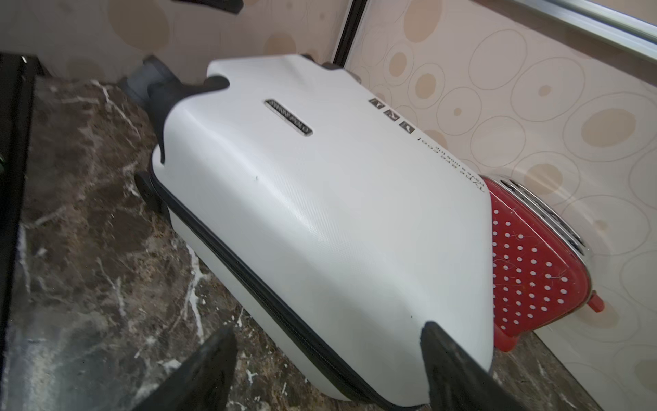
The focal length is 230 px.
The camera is 33.1 centimetres above the countertop.
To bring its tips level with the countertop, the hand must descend 23.4 centimetres.
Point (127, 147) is 0.0 centimetres above the countertop.
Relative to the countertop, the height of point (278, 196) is 20.7 centimetres.
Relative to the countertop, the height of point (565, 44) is 38.0 centimetres.
